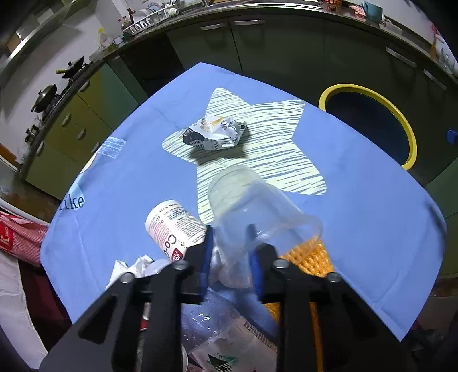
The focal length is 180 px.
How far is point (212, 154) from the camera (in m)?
0.221
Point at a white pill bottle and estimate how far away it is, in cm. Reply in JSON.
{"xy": [175, 226], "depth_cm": 14.6}
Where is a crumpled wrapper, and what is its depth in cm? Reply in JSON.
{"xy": [215, 133], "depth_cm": 19.5}
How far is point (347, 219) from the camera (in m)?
0.150
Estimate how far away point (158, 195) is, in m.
0.218
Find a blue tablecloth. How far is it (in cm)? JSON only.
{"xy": [372, 217], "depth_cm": 14.1}
